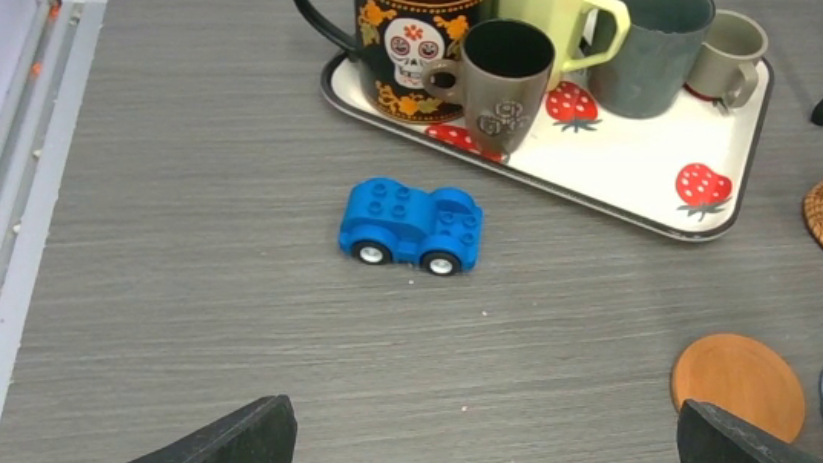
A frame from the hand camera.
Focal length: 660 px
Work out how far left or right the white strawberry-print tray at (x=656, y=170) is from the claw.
136 mm to the right.
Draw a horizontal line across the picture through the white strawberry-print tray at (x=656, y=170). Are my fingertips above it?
No.
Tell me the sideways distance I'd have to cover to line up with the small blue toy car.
52 mm to the left.
